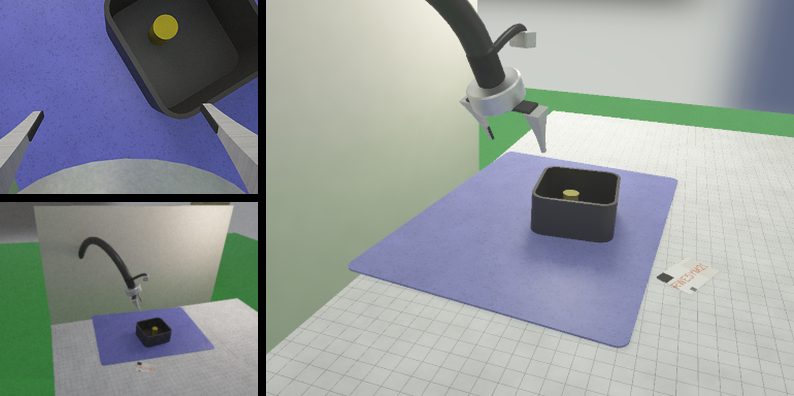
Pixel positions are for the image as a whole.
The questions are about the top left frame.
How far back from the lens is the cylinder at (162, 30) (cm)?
About 24.1 centimetres from the camera.
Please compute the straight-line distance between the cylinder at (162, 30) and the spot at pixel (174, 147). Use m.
That's roughly 0.147 metres.
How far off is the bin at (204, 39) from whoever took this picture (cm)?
The bin at (204, 39) sits about 28.2 centimetres away.
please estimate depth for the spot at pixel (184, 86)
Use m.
Maybe 0.282 metres.
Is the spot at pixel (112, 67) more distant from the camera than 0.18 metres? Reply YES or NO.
YES
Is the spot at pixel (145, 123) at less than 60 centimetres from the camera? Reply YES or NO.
YES
